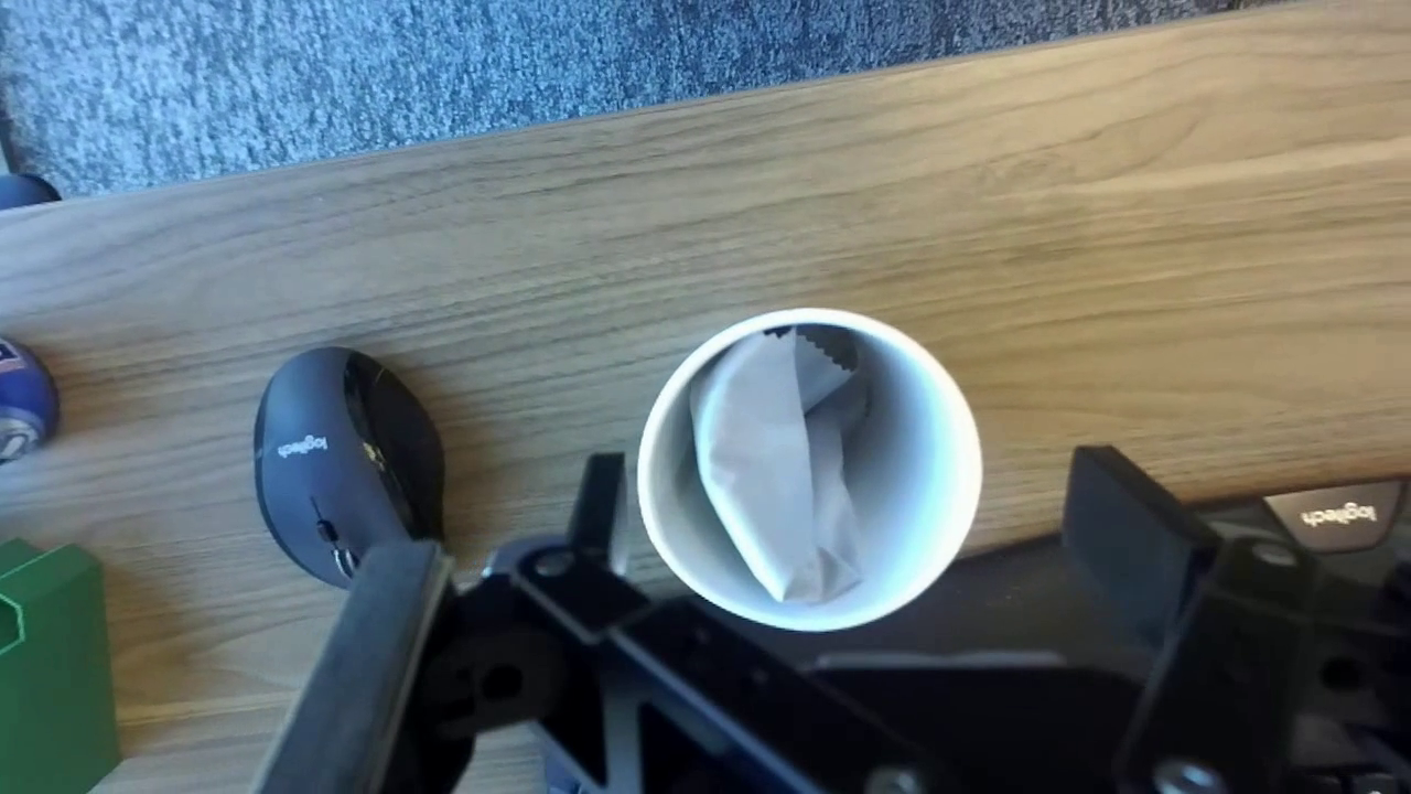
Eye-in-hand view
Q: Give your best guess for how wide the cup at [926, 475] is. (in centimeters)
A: I'd estimate 8.8cm.
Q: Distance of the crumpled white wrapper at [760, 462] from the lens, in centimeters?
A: Looks like 22.5cm.
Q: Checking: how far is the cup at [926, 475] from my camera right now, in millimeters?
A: Somewhere near 235mm.
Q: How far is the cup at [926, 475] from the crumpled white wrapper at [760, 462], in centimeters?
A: Somewhere around 5.0cm.
